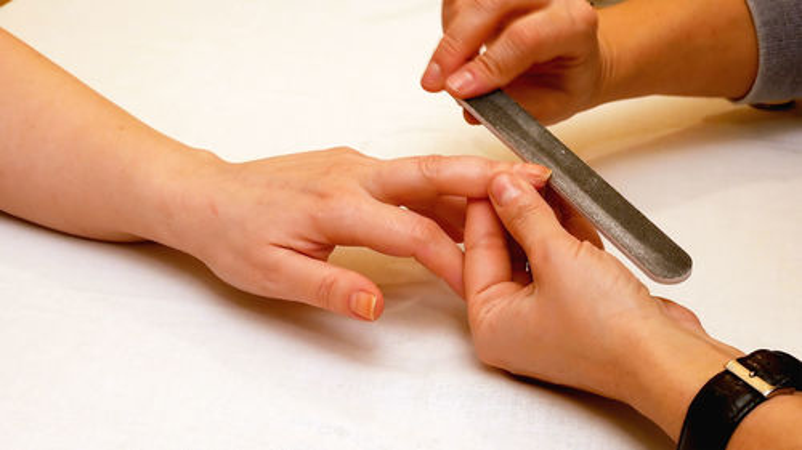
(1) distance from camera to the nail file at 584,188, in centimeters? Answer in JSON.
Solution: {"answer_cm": 52.8}
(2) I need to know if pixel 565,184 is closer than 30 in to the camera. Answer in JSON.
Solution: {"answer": true}
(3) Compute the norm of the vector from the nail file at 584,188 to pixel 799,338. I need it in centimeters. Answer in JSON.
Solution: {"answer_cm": 12.4}
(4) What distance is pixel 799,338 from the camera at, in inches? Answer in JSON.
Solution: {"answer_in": 21.2}
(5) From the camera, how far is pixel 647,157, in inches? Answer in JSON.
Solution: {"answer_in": 26.4}
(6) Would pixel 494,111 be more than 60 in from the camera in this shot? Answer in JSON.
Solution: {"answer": false}
